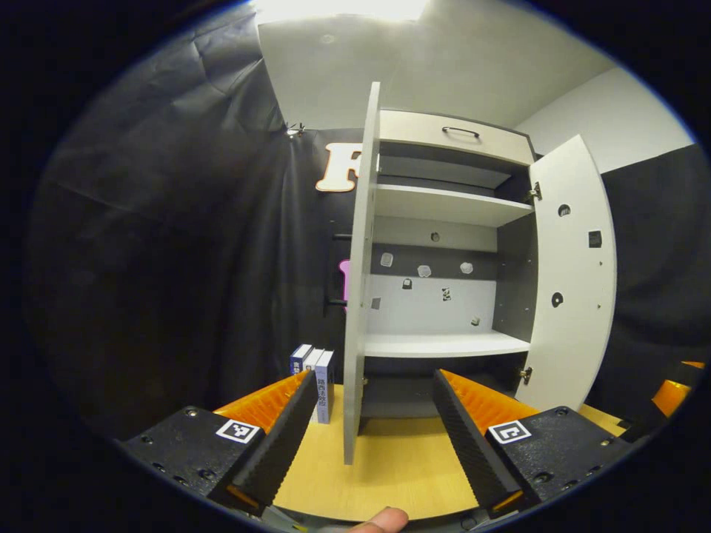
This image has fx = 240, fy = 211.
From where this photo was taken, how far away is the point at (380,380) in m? 0.702 m
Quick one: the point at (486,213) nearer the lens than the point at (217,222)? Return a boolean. true
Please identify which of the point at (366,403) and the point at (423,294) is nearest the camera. the point at (366,403)
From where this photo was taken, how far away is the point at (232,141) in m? 0.673 m
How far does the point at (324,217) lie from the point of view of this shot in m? 0.938 m
